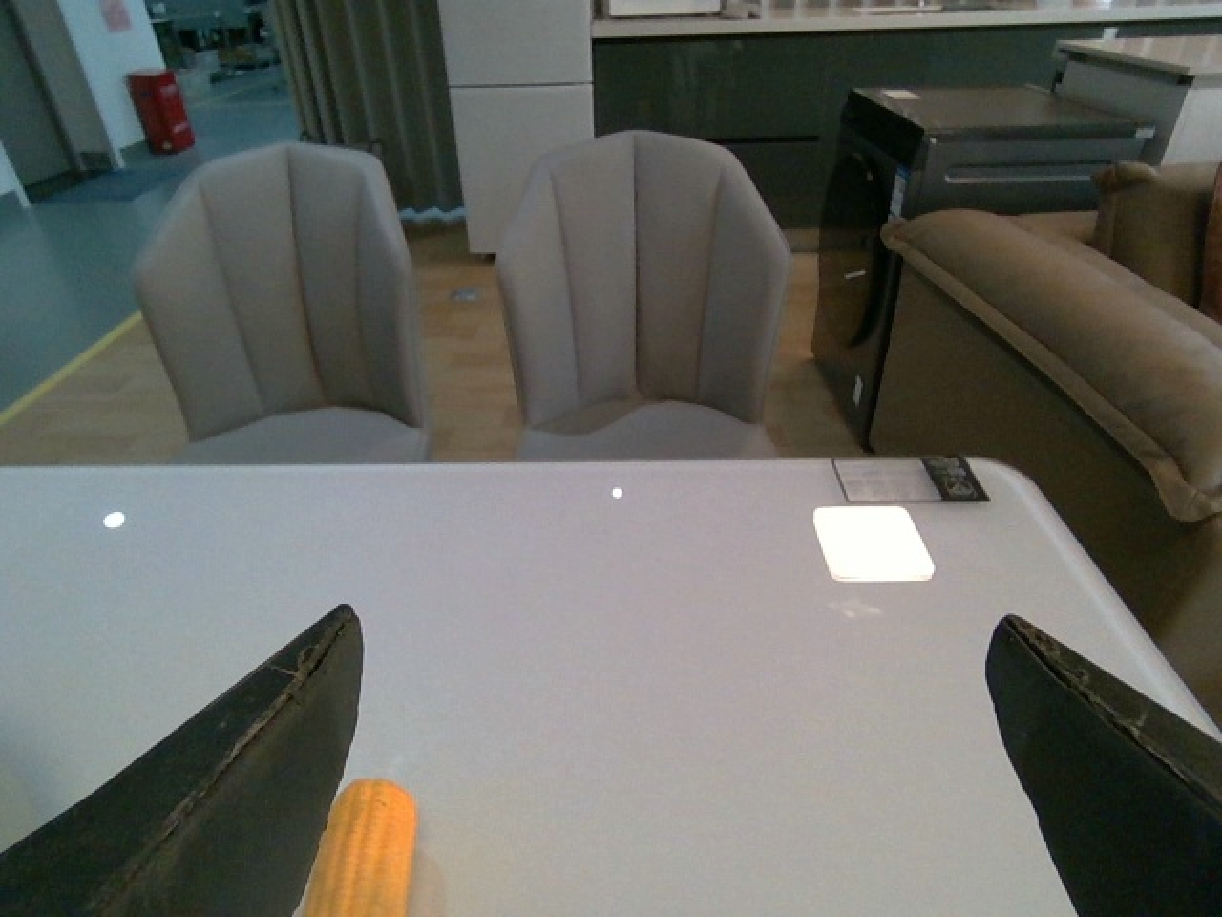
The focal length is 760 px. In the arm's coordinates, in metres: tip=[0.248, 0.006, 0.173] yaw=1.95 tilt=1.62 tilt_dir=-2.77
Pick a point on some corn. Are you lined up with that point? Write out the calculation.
Corn: at (367, 851)
Spot straight below the gripper: below the picture
Error right in the picture ≈ -0.139 m
Error up in the picture ≈ 0.172 m
Picture right, in the arm's axes = (cos(yaw), sin(yaw)) = (cos(1.95), sin(1.95)) = (-0.370, 0.929)
Picture up, in the arm's axes = (-sin(yaw), cos(yaw)) = (-0.929, -0.370)
Move = error right · picture right + error up · picture up = -0.139 · (-0.370, 0.929) + 0.172 · (-0.929, -0.370) = (-0.108, -0.193) m
New position = tip + move = (0.248, 0.006) + (-0.108, -0.193) = (0.140, -0.187) m
Length of the move = √((-0.108)² + (-0.193)²) = 0.221 m
Lined up (within 0.02 m)? 0.221 ≥ 0.02, so no
